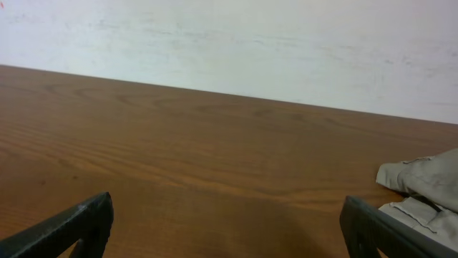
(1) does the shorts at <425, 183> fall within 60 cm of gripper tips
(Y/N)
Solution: Y
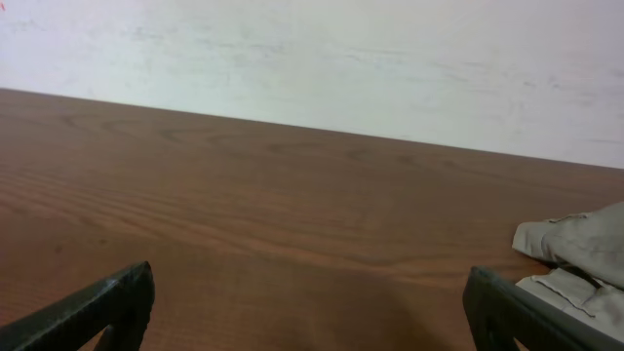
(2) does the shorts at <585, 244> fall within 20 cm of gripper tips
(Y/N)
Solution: N
